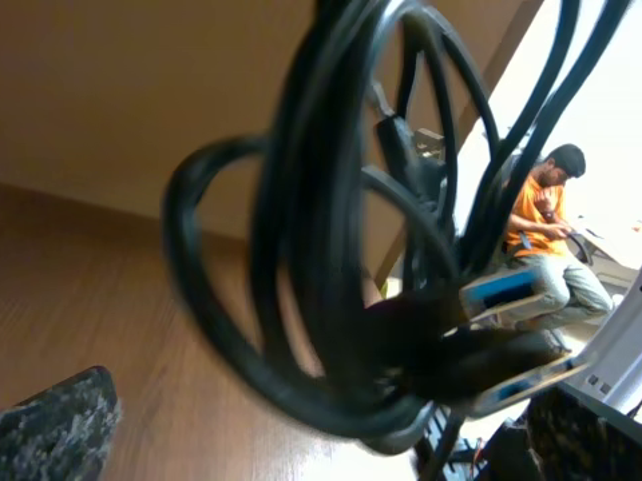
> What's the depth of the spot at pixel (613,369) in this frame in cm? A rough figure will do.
36 cm or so.
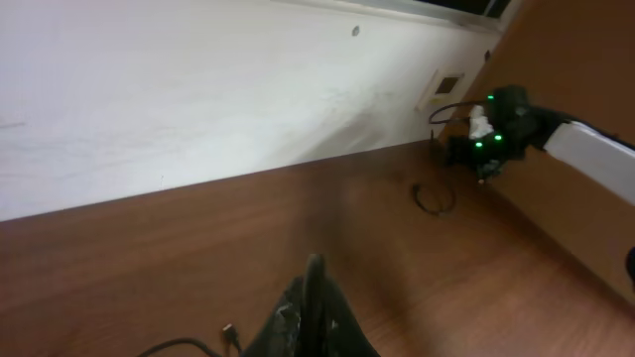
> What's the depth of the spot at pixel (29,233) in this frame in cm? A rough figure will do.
48 cm or so.
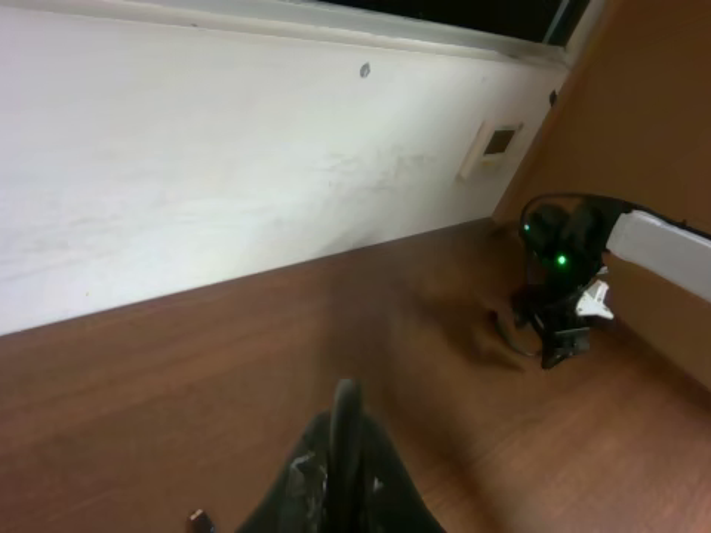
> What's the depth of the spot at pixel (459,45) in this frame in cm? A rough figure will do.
74 cm or so.
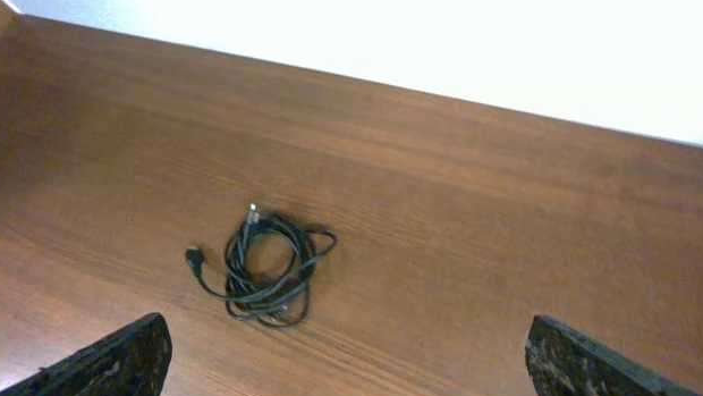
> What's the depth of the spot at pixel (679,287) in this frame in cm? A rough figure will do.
43 cm or so.
